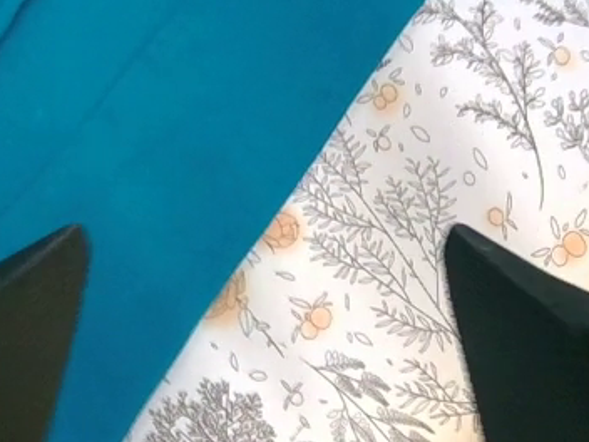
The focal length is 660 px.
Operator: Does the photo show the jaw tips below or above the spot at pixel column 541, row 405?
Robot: Above
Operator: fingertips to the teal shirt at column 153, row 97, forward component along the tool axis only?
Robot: 0.126 m
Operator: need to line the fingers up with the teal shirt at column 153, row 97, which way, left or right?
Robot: Left
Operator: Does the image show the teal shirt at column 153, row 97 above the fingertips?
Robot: Yes
